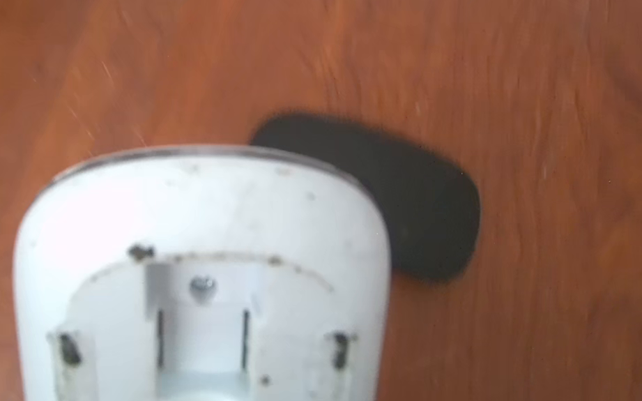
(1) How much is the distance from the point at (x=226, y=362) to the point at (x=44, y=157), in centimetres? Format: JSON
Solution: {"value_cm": 22.2}
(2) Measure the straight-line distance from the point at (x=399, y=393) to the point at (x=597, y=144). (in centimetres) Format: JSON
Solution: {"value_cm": 15.4}
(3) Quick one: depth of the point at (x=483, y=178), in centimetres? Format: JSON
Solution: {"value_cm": 26.4}
